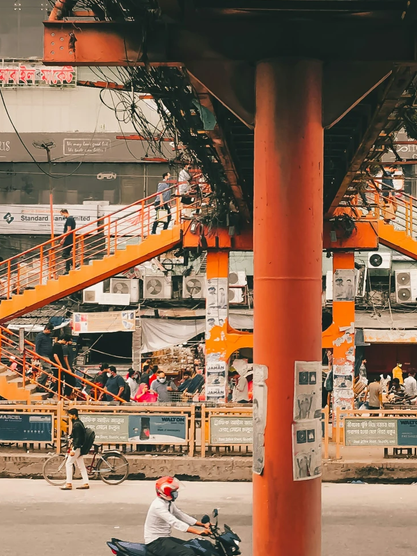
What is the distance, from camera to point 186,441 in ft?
59.5

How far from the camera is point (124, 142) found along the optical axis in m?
38.6

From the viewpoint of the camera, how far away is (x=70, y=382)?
24.5 metres

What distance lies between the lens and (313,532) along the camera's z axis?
6341mm

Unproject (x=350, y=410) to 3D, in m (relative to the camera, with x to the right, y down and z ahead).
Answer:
(2.89, 2.67, 18.45)

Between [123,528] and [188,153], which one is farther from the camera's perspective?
[188,153]

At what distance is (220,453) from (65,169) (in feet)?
75.2

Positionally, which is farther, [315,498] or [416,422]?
[416,422]

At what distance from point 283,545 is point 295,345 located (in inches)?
53.8

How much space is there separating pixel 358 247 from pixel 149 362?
34.8 ft

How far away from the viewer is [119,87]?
10627 millimetres

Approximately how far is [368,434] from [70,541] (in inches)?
287

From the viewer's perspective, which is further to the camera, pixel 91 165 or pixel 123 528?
pixel 91 165

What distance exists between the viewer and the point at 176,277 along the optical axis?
106ft

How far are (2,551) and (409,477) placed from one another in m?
8.25

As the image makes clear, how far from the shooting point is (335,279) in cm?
2388

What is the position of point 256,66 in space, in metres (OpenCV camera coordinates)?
(0.36, -1.58, 6.79)

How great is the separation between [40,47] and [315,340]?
1380 inches

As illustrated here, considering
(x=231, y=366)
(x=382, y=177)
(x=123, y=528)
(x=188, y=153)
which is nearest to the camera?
(x=123, y=528)

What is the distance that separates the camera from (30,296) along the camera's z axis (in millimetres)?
22766

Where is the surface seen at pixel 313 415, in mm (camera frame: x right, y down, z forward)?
(741, 973, 6444)

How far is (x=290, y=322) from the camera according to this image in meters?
6.44

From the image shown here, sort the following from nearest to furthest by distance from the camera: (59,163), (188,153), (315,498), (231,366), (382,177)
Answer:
(315,498), (188,153), (382,177), (231,366), (59,163)
